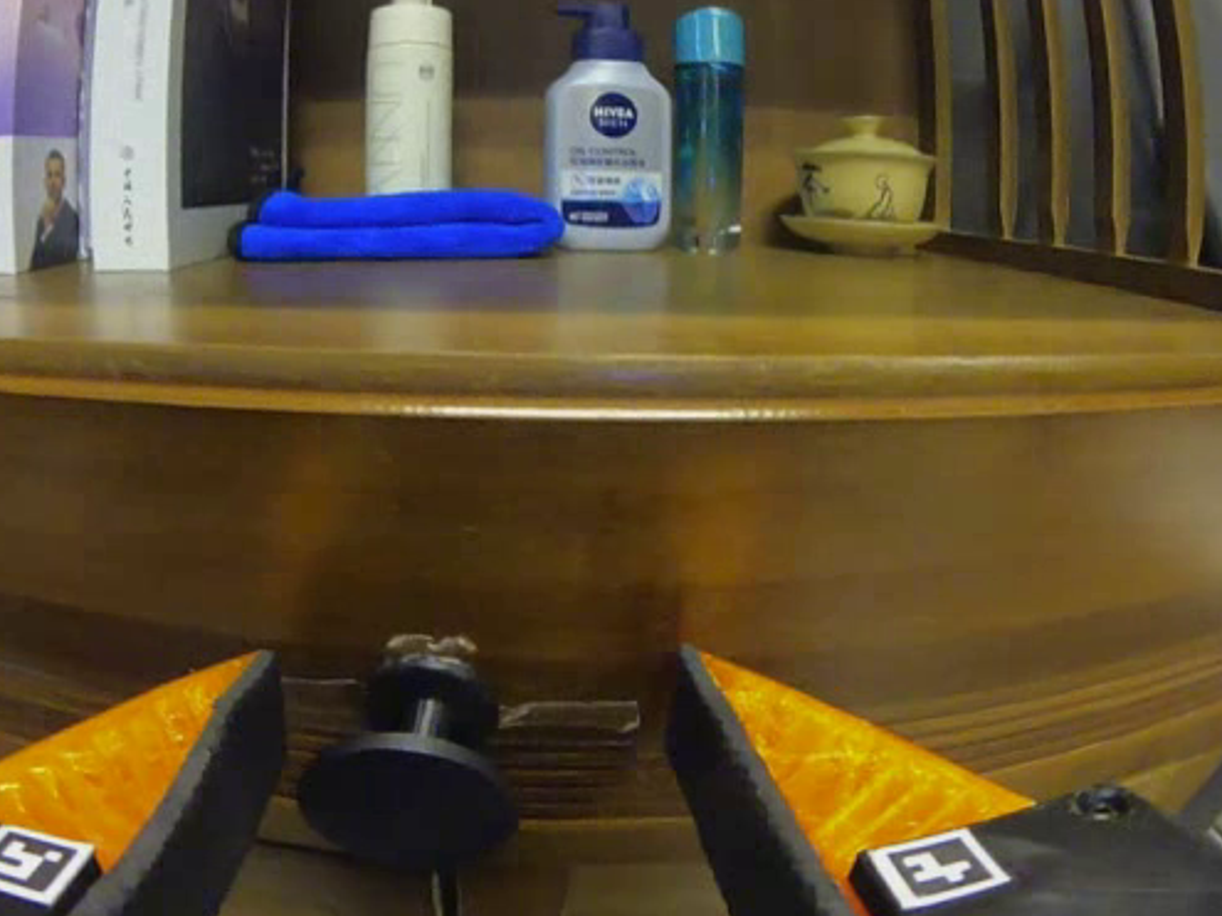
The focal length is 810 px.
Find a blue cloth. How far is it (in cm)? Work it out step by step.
Position in the image: (396, 225)
Endpoints: (243, 225), (561, 225)
Span in pixels = 561 - 243 = 318 px
Physical span ≈ 13.9 cm
Depth = focal length × physical span / span in pixels = 810 × 13.9 / 318 = 35.4 cm
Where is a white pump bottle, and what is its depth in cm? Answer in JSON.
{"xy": [408, 23], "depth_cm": 37.8}
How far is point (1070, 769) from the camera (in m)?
0.143
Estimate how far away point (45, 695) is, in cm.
15.6
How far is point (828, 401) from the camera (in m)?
0.134
